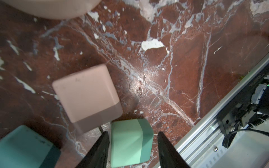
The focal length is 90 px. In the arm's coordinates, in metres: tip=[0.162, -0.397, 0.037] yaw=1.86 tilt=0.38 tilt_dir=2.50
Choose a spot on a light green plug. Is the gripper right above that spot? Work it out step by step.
Light green plug: at (130, 142)
Where the gripper would land: (132, 135)
Gap right in the picture ≈ -0.001 m
Gap up in the picture ≈ -0.006 m
Picture right, in the arm's axes = (cos(yaw), sin(yaw)) = (cos(1.86), sin(1.86)) = (-0.285, 0.958)
Picture up, in the arm's axes = (-sin(yaw), cos(yaw)) = (-0.958, -0.285)
Move = gap right × picture right + gap up × picture up = -0.001 × (-0.285, 0.958) + (-0.006) × (-0.958, -0.285) = (0.006, 0.001) m
New position = tip + move = (0.162, -0.397) + (0.006, 0.001) = (0.168, -0.396) m
Length of the move = √(0.006² + 0.001²) = 0.006 m
Lined up (within 0.02 m)? 0.006 < 0.02, so yes
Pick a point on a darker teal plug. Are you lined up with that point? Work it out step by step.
Darker teal plug: at (26, 146)
Where the gripper would land: (132, 135)
Gap right in the picture ≈ -0.087 m
Gap up in the picture ≈ 0.007 m (as if seen from straight overhead; perspective puts the point's pixel below the landing spot)
Picture right, in the arm's axes = (cos(yaw), sin(yaw)) = (cos(1.86), sin(1.86)) = (-0.285, 0.958)
Picture up, in the arm's axes = (-sin(yaw), cos(yaw)) = (-0.958, -0.285)
Move = gap right × picture right + gap up × picture up = -0.087 × (-0.285, 0.958) + 0.007 × (-0.958, -0.285) = (0.018, -0.085) m
New position = tip + move = (0.162, -0.397) + (0.018, -0.085) = (0.180, -0.482) m
Length of the move = √(0.018² + (-0.085)²) = 0.087 m
Lined up (within 0.02 m)? 0.087 ≥ 0.02, so no
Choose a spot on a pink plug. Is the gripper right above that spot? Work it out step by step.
Pink plug: at (87, 94)
Where the gripper would land: (132, 135)
Gap right in the picture ≈ -0.036 m
Gap up in the picture ≈ 0.047 m
Picture right, in the arm's axes = (cos(yaw), sin(yaw)) = (cos(1.86), sin(1.86)) = (-0.285, 0.958)
Picture up, in the arm's axes = (-sin(yaw), cos(yaw)) = (-0.958, -0.285)
Move = gap right × picture right + gap up × picture up = -0.036 × (-0.285, 0.958) + 0.047 × (-0.958, -0.285) = (-0.035, -0.048) m
New position = tip + move = (0.162, -0.397) + (-0.035, -0.048) = (0.127, -0.445) m
Length of the move = √((-0.035)² + (-0.048)²) = 0.059 m
Lined up (within 0.02 m)? 0.059 ≥ 0.02, so no
